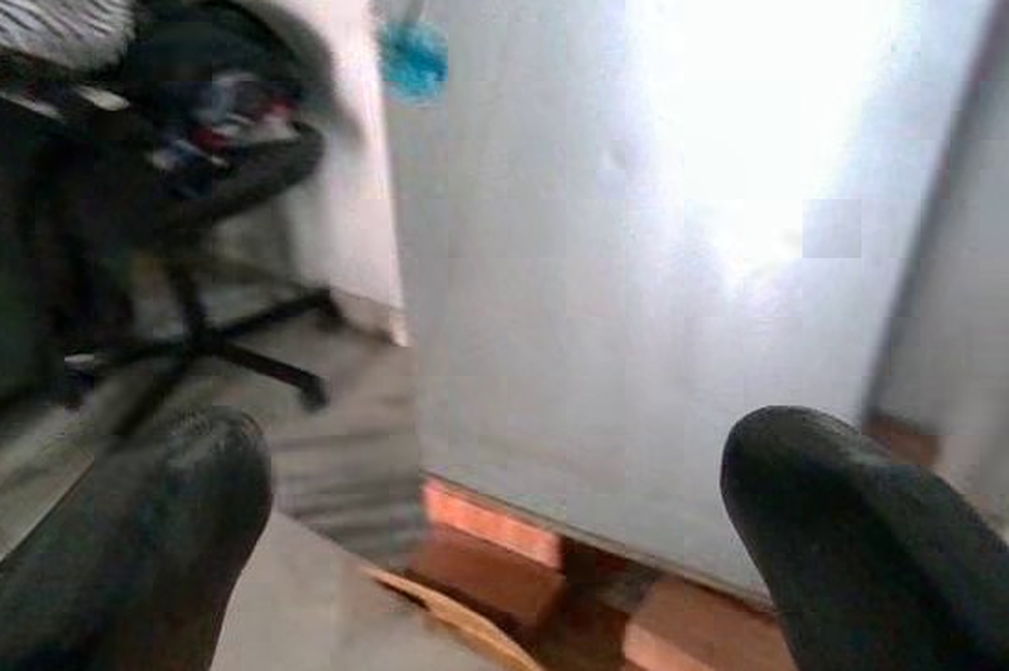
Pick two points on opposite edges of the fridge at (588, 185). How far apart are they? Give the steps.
Actual span ≈ 45.0 cm
Edges: (386, 118), (899, 289)
Span in the image = √((899 - 386)² + (289 - 118)²) = 541 px
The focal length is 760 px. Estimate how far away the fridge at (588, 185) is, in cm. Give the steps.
Distance = focal length × actual span / span in the image = 760 × 45.0 / 541 = 63.2 cm
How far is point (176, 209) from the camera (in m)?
1.037
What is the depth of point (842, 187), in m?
0.517
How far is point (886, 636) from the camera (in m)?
0.072
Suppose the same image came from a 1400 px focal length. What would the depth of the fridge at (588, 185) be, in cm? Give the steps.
Distance = focal length × actual span / span in the image = 1400 × 45.0 / 541 = 116.5 cm
